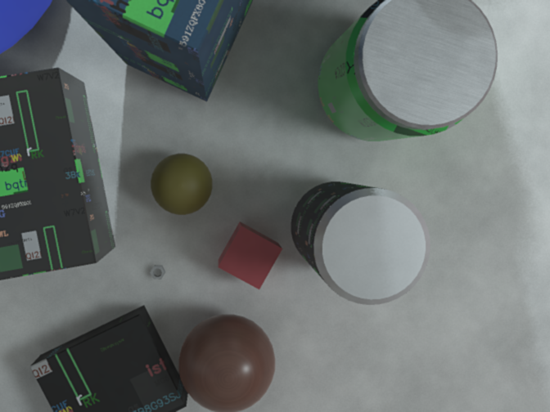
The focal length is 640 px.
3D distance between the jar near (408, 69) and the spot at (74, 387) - 0.304 meters
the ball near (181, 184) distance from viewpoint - 0.424 meters
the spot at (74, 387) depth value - 0.441 meters
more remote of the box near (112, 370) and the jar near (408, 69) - the box
